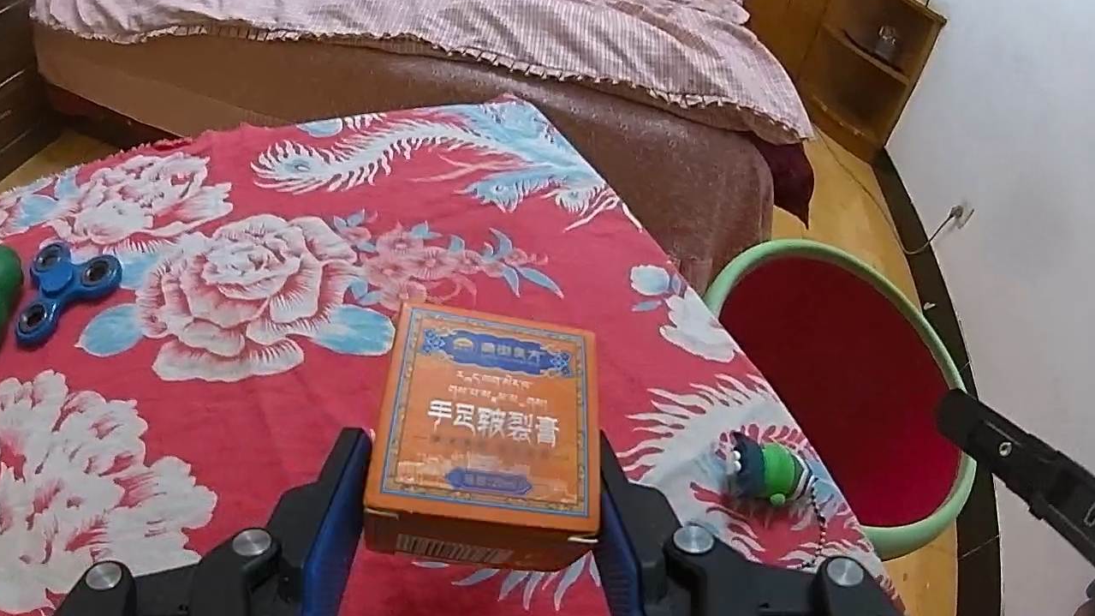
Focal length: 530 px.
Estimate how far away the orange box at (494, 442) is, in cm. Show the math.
Actual size ≈ 4.2 cm
Endpoints: (379, 424), (597, 458)
Size in the image = sqrt((597 - 379)^2 + (458 - 424)^2) = 221 px
Distance = focal length * actual size / size in the image = 530 * 4.2 / 221 = 10.1 cm
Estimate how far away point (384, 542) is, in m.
0.101
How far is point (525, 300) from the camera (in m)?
0.260
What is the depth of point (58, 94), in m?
1.095
